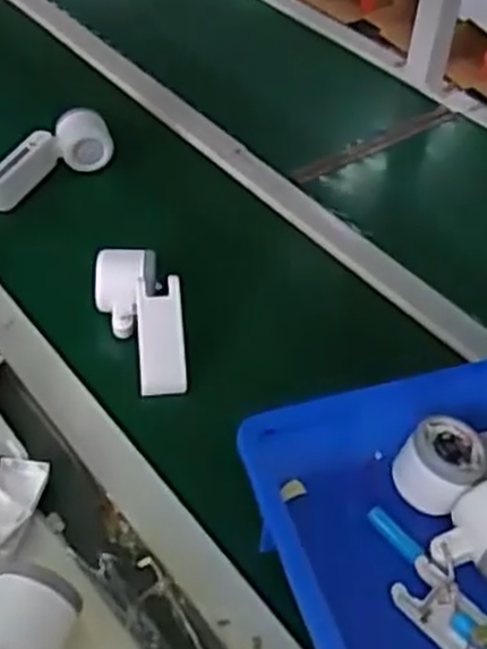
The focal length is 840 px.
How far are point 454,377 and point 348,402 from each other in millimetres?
94

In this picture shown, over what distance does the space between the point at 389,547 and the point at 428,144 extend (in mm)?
593

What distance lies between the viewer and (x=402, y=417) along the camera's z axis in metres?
0.676

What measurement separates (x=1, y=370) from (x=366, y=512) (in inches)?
12.05

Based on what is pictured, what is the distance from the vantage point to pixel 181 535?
2.144 feet

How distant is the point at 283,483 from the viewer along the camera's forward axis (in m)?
0.653

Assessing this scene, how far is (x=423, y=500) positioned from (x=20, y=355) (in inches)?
14.31

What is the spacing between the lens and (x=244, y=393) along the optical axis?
0.745 meters

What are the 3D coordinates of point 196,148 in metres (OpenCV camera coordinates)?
(-0.056, -0.212, 0.989)

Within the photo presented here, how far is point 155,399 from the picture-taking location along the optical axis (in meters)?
0.752

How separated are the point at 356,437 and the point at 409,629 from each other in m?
0.141

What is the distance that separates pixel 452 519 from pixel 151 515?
226 millimetres

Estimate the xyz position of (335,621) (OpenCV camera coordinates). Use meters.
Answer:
(0.063, 0.199, 0.596)

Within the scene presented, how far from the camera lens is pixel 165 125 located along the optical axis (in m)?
1.014

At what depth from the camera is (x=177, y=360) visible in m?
0.732

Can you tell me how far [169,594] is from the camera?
604mm

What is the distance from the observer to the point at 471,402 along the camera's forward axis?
0.683m

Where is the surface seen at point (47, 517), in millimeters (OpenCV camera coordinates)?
(-143, 138, 636)
